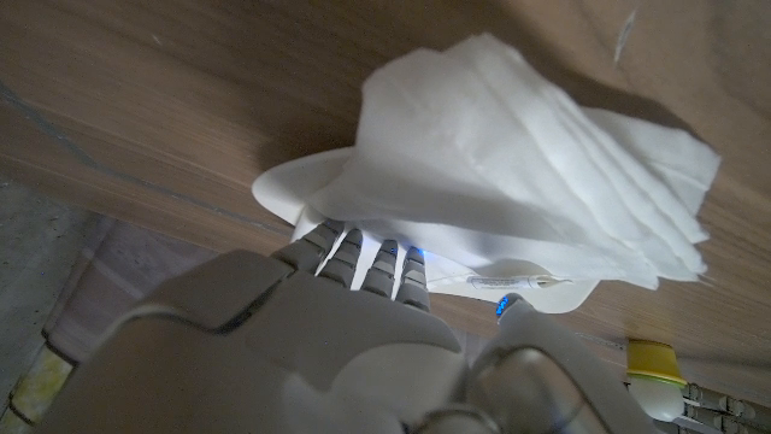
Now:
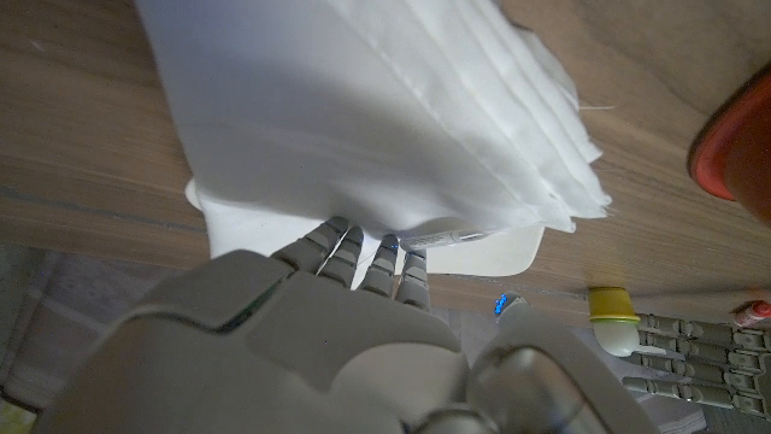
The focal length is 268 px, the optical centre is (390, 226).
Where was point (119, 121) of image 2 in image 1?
[206, 112]
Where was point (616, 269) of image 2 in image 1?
[667, 325]
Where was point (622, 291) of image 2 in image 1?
[668, 348]
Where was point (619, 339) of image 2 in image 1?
[660, 401]
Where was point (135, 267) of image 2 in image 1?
[176, 243]
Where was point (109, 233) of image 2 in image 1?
[162, 209]
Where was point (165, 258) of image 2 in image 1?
[205, 239]
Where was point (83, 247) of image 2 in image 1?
[136, 218]
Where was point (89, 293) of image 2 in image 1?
[134, 261]
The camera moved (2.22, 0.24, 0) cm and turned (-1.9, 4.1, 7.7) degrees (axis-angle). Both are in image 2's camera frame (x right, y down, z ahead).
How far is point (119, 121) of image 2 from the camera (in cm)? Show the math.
Same point in image 1: (206, 112)
Lens distortion: small, but non-square pixels can throw off triangulation
Depth ~ 14.5 cm
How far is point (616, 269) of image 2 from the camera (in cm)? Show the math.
Same point in image 1: (667, 325)
Lens distortion: small, but non-square pixels can throw off triangulation
Depth ~ 28.3 cm
